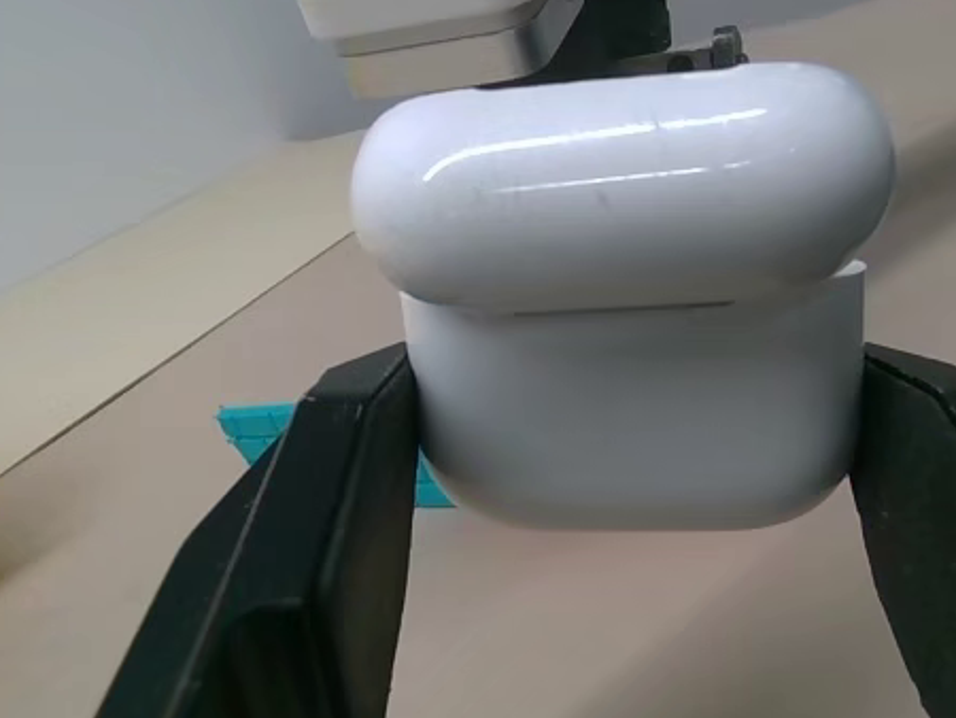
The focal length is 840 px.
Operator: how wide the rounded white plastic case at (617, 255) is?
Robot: Approximately 4.6 cm.
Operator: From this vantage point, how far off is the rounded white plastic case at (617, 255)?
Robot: Approximately 7.2 cm.
